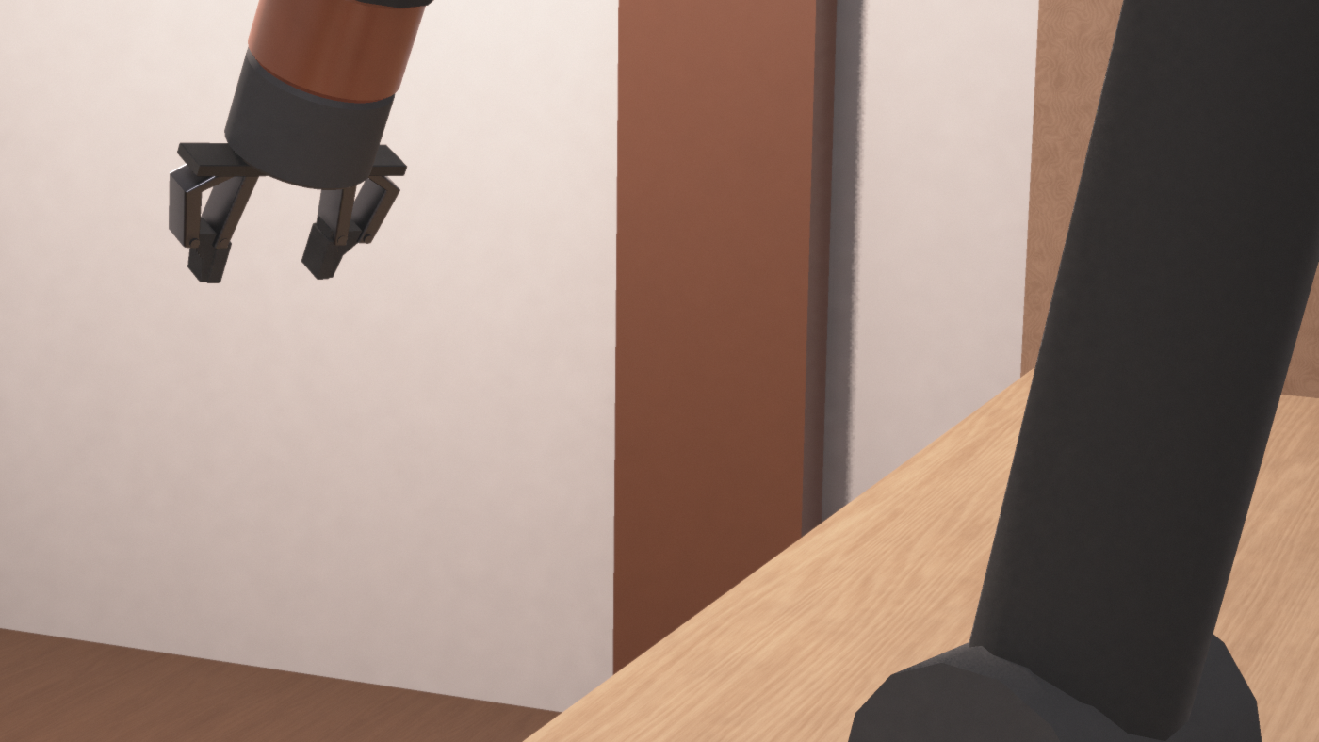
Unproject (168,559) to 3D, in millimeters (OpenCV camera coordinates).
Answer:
(-843, 324, 3854)

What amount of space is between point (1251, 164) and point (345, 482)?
311.5 cm

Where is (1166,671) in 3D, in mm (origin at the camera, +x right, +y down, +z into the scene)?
(167, 99, 741)

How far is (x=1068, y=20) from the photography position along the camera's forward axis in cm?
203.3

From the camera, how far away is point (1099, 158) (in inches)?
27.73

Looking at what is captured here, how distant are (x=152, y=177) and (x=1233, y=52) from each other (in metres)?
3.215

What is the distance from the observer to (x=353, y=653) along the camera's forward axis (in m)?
3.763

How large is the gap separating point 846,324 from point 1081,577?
2624 millimetres

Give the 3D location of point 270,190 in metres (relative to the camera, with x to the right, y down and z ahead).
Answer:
(-0.629, -0.292, 3.637)

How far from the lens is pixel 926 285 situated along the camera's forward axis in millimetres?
3290

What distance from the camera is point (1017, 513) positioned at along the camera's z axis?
2.446 feet

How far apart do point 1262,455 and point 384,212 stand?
48.4cm

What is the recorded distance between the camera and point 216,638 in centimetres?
385.3

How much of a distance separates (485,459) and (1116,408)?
2927 millimetres

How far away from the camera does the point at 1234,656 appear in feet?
4.418

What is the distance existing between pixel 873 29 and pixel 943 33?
10.3 cm

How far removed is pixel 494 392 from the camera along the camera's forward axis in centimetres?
357.1

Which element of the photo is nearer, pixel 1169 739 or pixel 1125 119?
pixel 1125 119

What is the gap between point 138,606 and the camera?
3896mm

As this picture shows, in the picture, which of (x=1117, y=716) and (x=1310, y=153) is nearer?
(x=1310, y=153)
